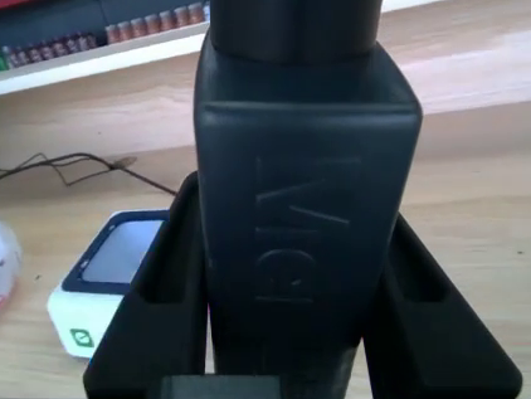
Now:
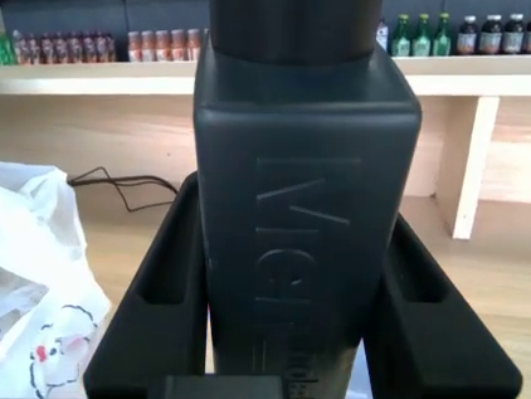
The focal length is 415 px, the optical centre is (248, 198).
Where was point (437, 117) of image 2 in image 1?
hidden
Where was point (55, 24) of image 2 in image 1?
[37, 32]
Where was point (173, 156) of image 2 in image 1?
[103, 134]
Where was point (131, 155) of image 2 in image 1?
[70, 139]
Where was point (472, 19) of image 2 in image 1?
out of view
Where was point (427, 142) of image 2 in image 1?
hidden
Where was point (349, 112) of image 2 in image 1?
on the gripper
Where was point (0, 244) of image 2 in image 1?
out of view
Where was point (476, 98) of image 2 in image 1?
hidden
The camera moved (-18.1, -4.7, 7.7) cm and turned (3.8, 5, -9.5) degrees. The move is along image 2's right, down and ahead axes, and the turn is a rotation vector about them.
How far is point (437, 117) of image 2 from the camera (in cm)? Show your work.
In image 1: hidden, so can't triangulate
Depth by eye ≈ 49.3 cm
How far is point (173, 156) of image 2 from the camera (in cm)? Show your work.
In image 1: (103, 134)
Lens distortion: small
Without the rotation = (103, 134) rotated by (-3.8, -5, 9.5) degrees = (74, 134)
Shift in x = 74 - 173 = -99 px
Pixels from centre = 74 - 248 = -174 px
Depth = (focal length * move right - pixels from centre * move ahead) / shift = (415 * (-18.1) - (-174) * 7.7) / (-99) = (-7511.5 - (-1339.8)) / (-99) = -6171.7 / (-99) = 62.3 cm
